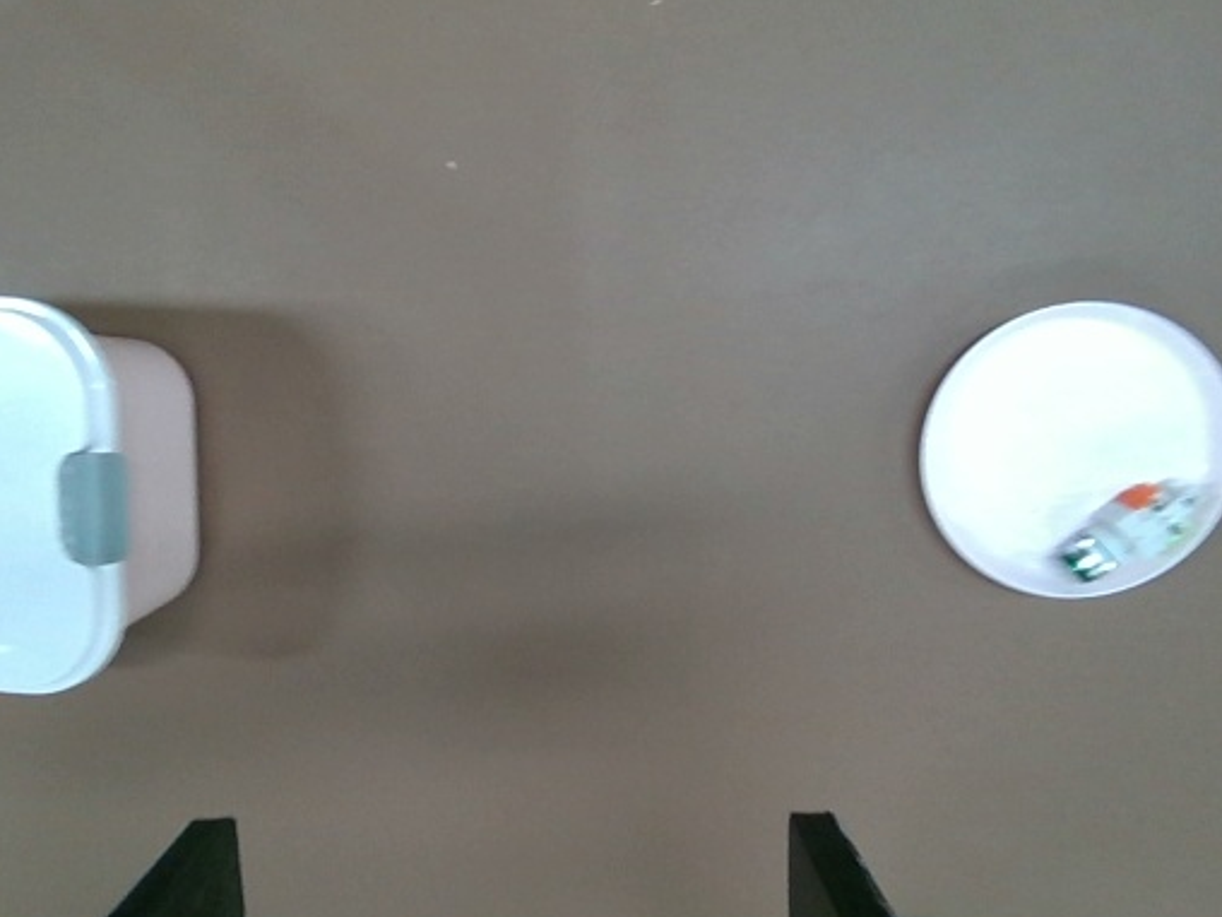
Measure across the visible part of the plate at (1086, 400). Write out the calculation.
True size ≈ 18.3 cm
Edge pixels: (1082, 302), (1082, 595)
Size in the image = 595 − 302 = 293 px
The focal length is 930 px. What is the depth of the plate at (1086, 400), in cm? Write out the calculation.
Depth = focal length × true size ÷ size in the image = 930 × 18.3 ÷ 293 = 58.1 cm
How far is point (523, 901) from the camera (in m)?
0.699
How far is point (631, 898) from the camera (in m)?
0.685
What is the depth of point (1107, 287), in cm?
57.1
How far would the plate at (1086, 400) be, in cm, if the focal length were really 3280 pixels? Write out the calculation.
Depth = focal length × true size ÷ size in the image = 3280 × 18.3 ÷ 293 = 204.9 cm
